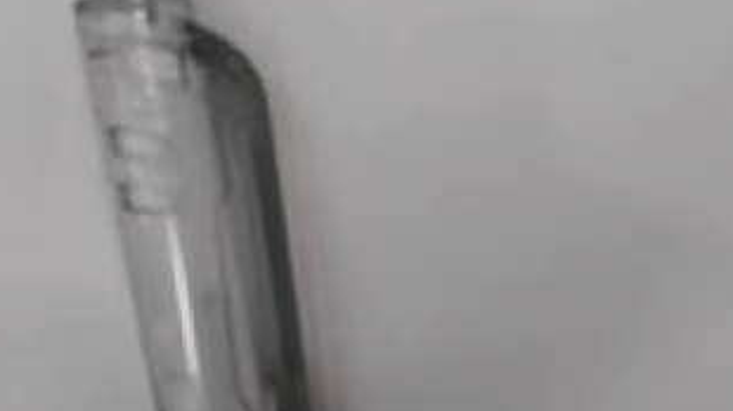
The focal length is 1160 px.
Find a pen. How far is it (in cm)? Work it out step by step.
Location: (180, 98)
Endpoints: (146, 368), (300, 339)
Apparent size = √((300 − 146)² + (368 − 339)²) = 157 px
True size ≈ 1.4 cm
Depth = focal length × true size ÷ apparent size = 1160 × 1.4 ÷ 157 = 10.3 cm
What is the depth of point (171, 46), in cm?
10.3
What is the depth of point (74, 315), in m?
0.119
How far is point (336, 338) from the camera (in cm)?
11.6
